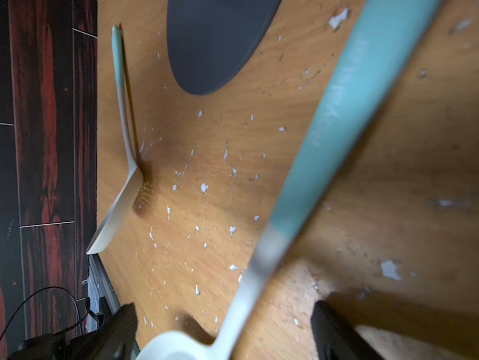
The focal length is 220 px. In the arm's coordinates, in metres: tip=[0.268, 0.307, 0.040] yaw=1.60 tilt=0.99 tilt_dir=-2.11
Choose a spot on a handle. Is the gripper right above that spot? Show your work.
Handle: pixel (396, 17)
Going straight down, the gripper lands at: (272, 291)
Gap right in the picture ≈ 0.056 m
Gap up in the picture ≈ 0.099 m
Picture right, in the arm's axes = (cos(yaw), sin(yaw)) = (cos(1.60), sin(1.60)) = (-0.029, 1.000)
Picture up, in the arm's axes = (-sin(yaw), cos(yaw)) = (-1.000, -0.029)
Move = gap right * picture right + gap up * picture up = 0.056 * (-0.029, 1.000) + 0.099 * (-1.000, -0.029) = (-0.101, 0.053) m
Goal = tip + move = (0.268, 0.307) + (-0.101, 0.053) = (0.167, 0.360) m
Length of the move = sqrt((-0.101)^2 + 0.053^2) = 0.114 m
Lined up (within 0.02 m)? 0.114 >= 0.02, so no
